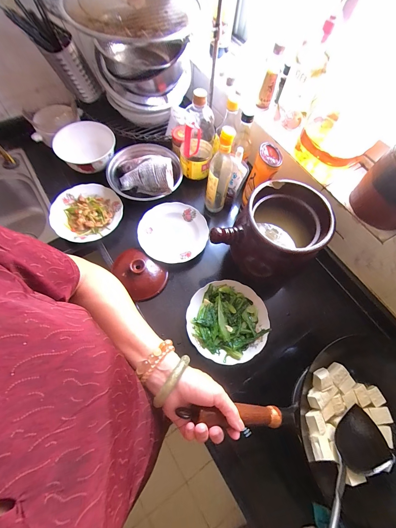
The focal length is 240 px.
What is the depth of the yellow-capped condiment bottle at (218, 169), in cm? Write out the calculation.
Opposite edges: (227, 126), (213, 213)
Real span ≈ 24.6 cm
Apparent span = √((227 − 213)² + (213 − 126)²) = 88 px
Distance = focal length × real span ÷ apparent span = 240 × 24.6 ÷ 88 = 67.1 cm
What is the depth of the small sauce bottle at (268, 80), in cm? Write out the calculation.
Opposite edges: (280, 44), (261, 109)
Real span ≈ 18.2 cm
Apparent span = √((280 − 261)² + (109 − 44)²) = 68 px
Distance = focal length × real span ÷ apparent span = 240 × 18.2 ÷ 68 = 64.2 cm
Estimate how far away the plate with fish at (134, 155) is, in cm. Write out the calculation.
Opposite edges: (105, 172), (182, 172)
Real span ≈ 23.2 cm
Apparent span = 182 − 105 = 77 px
Distance = focal length × real span ÷ apparent span = 240 × 23.2 ÷ 77 = 72.3 cm
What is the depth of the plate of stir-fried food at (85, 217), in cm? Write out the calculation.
Opposite edges: (49, 213), (123, 213)
Real span ≈ 21.6 cm
Apparent span = 123 − 49 = 74 px
Distance = focal length × real span ÷ apparent span = 240 × 21.6 ÷ 74 = 70.1 cm
